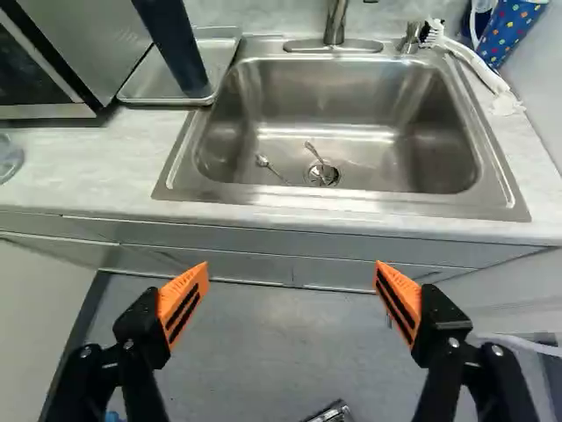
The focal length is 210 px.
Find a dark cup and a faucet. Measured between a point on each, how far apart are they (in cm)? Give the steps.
Dark cup: at (178, 45), depth ≈ 41.4 cm
Faucet: at (335, 23), depth ≈ 48.7 cm
Difference in the image plane ≈ 35.0 cm
Depth difference = 48.7 - 41.4 = 7.3 cm
Straight-line distance = √(difference in the image plane² + depth difference²) = √(35.0² + 7.3²) = 35.8 cm
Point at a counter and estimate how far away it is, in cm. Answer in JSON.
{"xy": [89, 162], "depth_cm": 41.5}
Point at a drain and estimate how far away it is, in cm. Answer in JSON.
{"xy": [325, 177], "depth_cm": 64.1}
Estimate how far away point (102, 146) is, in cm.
43.3
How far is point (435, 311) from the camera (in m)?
0.115
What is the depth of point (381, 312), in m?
1.078
